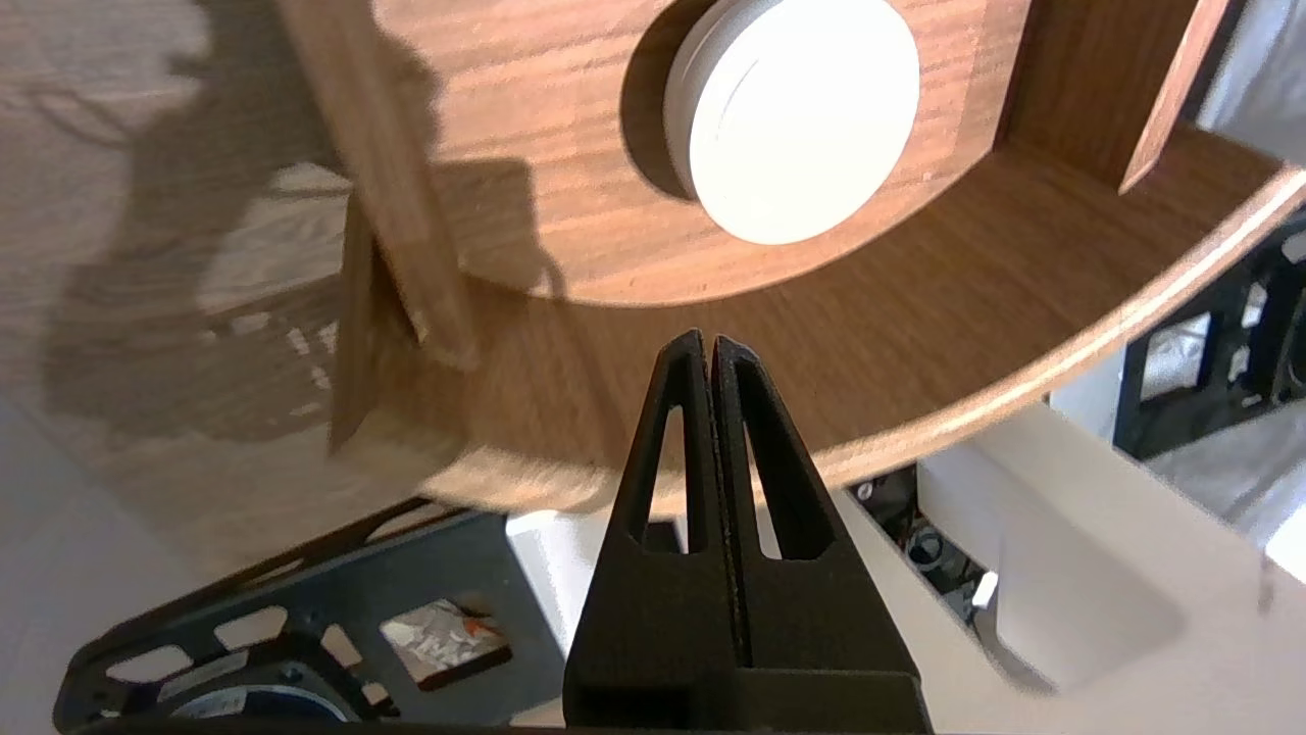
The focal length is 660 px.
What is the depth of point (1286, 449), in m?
0.552
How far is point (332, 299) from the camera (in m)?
0.778
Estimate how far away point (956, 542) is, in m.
0.394
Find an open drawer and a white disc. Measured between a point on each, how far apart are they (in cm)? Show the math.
Open drawer: at (1020, 381), depth ≈ 24.8 cm
White disc: at (801, 113), depth ≈ 20.5 cm
Gap across the image ≈ 12.5 cm
Depth gap = 24.8 - 20.5 = 4.3 cm
Total distance = √(gap across the image² + depth gap²) = √(12.5² + 4.3²) = 13.2 cm
